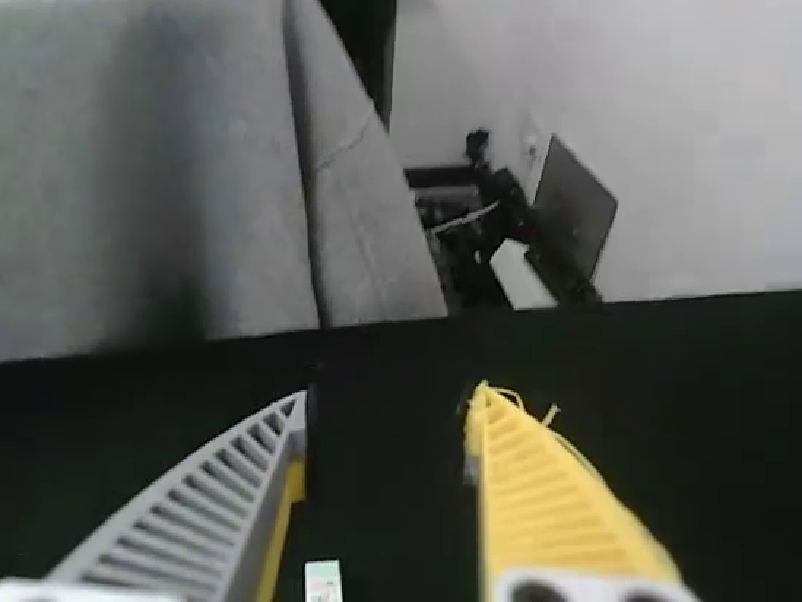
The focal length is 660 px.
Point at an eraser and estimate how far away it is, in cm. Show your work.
Location: (322, 580)
Opposite edges: (304, 579), (342, 579)
Span in pixels = 342 - 304 = 38 px
Real span ≈ 1.8 cm
Distance = focal length * real span / span in pixels = 660 * 1.8 / 38 = 31.3 cm
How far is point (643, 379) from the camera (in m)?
0.41
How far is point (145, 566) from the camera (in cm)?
7.8
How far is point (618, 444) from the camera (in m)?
0.38
